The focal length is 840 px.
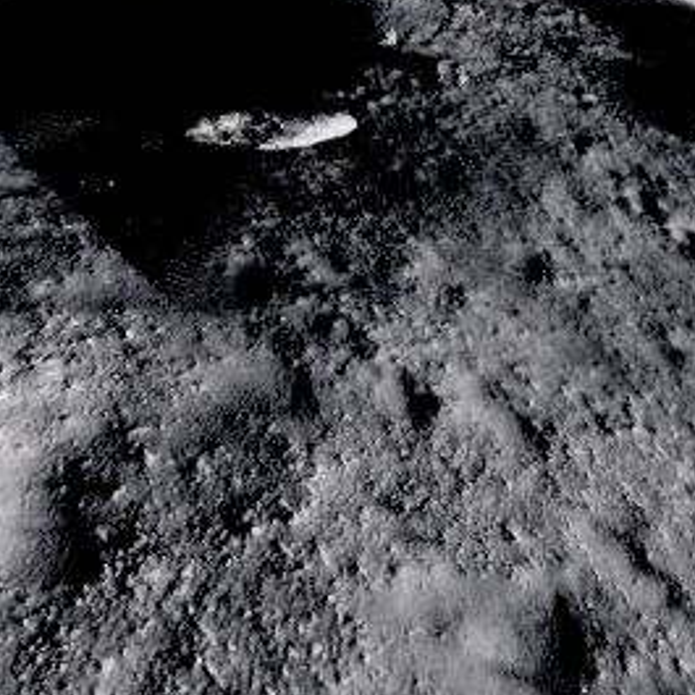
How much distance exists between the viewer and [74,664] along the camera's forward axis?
431 cm

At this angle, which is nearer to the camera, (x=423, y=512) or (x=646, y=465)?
(x=423, y=512)

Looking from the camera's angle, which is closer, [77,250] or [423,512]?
[423,512]

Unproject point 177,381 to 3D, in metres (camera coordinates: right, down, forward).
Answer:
(-1.28, 0.24, 6.31)

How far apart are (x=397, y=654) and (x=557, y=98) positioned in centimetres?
1489

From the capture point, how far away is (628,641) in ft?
18.9

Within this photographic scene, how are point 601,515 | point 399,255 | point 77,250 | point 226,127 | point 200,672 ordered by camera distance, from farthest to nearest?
1. point 226,127
2. point 399,255
3. point 77,250
4. point 601,515
5. point 200,672

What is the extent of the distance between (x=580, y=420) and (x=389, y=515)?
288 centimetres

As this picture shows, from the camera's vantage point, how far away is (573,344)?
9.32 metres

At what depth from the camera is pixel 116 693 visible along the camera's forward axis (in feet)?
14.0

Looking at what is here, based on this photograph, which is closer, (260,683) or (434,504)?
(260,683)

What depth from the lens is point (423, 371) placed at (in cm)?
771

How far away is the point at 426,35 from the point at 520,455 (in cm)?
1327

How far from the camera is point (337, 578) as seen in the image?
5.28 metres

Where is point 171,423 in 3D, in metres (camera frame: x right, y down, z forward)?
(-1.24, 0.52, 5.93)

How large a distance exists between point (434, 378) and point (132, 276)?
2861 millimetres

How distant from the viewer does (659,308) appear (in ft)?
36.0

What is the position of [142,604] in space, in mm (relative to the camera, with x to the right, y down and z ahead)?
(-1131, 1405, 4704)

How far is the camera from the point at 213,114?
37.8 feet

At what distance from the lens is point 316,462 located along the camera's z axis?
608 centimetres

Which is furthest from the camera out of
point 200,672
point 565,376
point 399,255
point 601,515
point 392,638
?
point 399,255

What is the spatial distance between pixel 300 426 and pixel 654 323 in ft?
19.5

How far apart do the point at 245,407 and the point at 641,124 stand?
14686 mm
